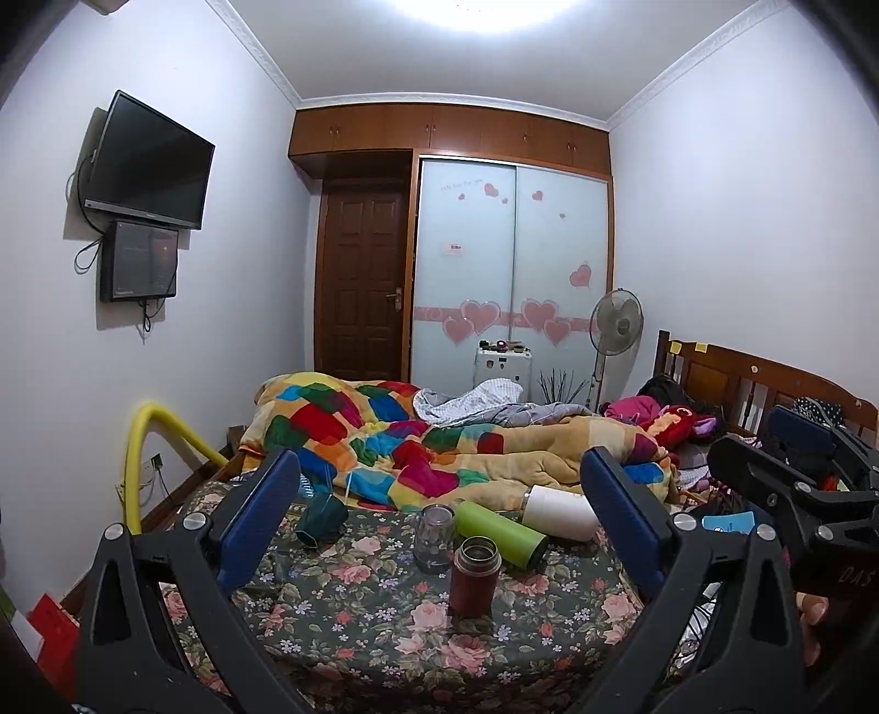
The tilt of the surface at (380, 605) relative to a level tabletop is 0 degrees.
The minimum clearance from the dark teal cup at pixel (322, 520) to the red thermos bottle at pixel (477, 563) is 23.2cm.
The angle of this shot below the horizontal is 13 degrees.
